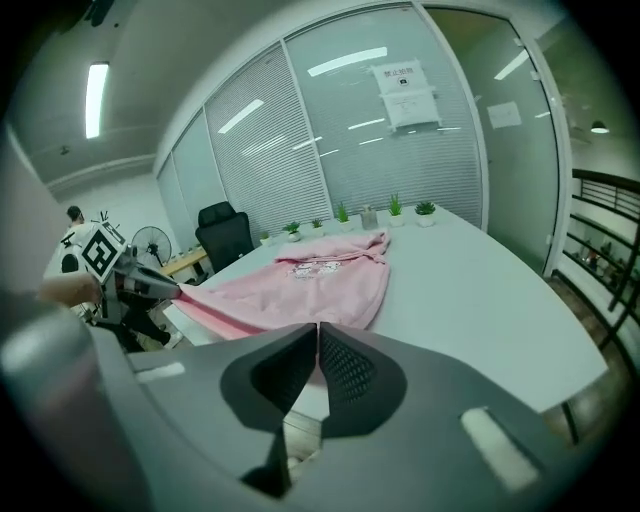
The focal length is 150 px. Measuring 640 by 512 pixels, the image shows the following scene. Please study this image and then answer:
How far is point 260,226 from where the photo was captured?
1430mm

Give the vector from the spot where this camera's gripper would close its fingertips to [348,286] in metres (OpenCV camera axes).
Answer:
(0.061, 0.018, 0.182)

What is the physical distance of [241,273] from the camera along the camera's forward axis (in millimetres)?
529

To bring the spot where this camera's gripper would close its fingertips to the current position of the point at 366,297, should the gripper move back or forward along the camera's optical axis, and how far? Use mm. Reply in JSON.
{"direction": "forward", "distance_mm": 141}

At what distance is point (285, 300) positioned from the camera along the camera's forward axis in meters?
0.289

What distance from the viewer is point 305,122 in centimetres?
88.4

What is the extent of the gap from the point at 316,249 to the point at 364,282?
0.219m

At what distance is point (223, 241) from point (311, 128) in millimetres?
1201

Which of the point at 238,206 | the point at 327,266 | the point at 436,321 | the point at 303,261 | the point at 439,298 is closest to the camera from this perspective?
the point at 436,321

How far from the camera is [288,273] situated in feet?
1.379

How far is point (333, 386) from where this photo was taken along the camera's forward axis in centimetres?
8.0

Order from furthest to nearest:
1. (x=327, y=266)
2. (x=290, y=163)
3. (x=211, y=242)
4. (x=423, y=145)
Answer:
(x=211, y=242), (x=290, y=163), (x=423, y=145), (x=327, y=266)

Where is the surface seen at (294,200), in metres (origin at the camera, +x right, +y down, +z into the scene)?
(-0.214, -0.408, 1.187)

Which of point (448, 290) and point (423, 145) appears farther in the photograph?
point (423, 145)

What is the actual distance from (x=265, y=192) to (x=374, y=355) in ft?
4.637

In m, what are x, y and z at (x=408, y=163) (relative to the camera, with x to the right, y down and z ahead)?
(0.559, -0.555, 0.806)

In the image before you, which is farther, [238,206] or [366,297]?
[238,206]

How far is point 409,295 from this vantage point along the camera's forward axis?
0.757 ft

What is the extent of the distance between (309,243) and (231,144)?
1439 millimetres

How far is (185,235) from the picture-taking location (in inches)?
84.83

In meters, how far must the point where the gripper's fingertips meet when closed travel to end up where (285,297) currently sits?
0.209

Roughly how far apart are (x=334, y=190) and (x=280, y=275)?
838 mm

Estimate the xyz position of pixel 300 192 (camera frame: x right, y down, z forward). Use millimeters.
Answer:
(-159, -456, 1138)

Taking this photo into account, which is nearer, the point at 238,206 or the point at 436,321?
the point at 436,321

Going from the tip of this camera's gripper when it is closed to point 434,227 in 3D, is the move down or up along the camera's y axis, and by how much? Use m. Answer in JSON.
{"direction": "up", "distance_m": 0.133}

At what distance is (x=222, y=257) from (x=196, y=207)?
116.4cm

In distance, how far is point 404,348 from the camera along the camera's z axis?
6.5 centimetres
